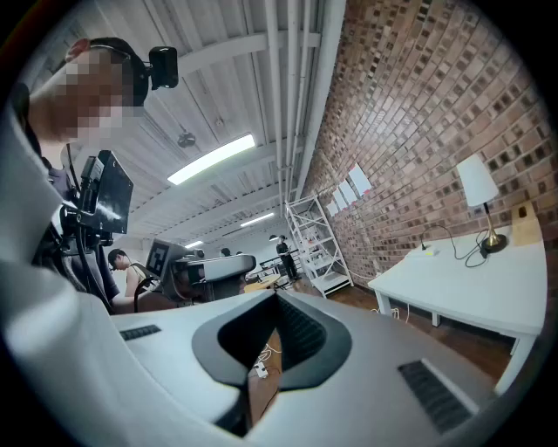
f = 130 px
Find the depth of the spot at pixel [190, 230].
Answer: 3.5 meters
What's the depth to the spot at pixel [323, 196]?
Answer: 2.2 meters
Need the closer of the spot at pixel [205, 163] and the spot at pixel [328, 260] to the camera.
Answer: the spot at pixel [205, 163]
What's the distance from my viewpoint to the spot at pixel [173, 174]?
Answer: 1.3 meters
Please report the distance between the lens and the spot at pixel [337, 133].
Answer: 1.2 meters
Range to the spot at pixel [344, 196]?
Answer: 1.6 meters
